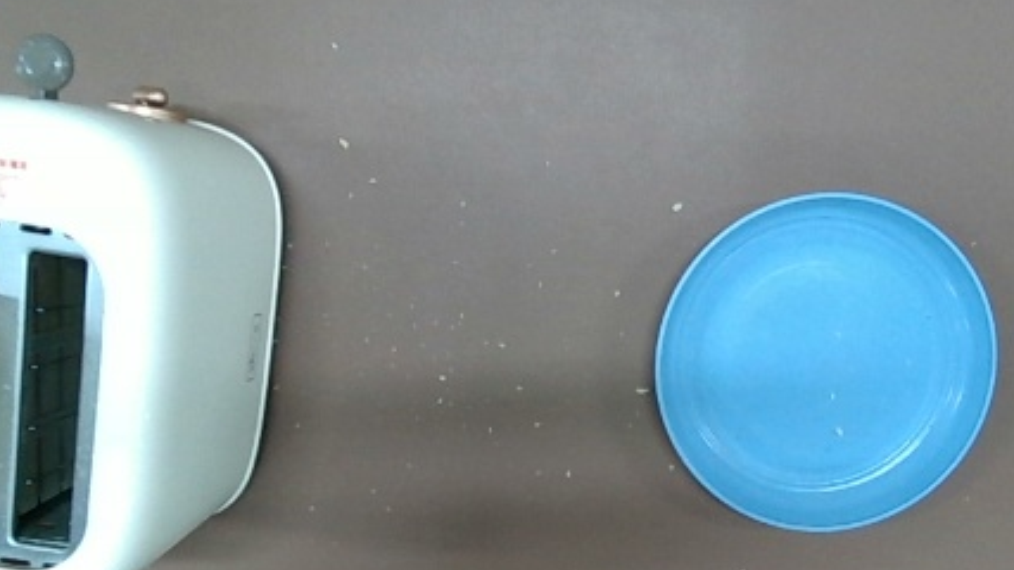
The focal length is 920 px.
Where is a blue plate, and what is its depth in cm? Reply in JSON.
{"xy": [827, 345], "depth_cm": 54.6}
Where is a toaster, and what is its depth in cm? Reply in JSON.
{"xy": [119, 224], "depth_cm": 37.9}
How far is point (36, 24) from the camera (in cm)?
52.0
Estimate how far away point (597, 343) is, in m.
0.552
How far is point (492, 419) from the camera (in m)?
0.557
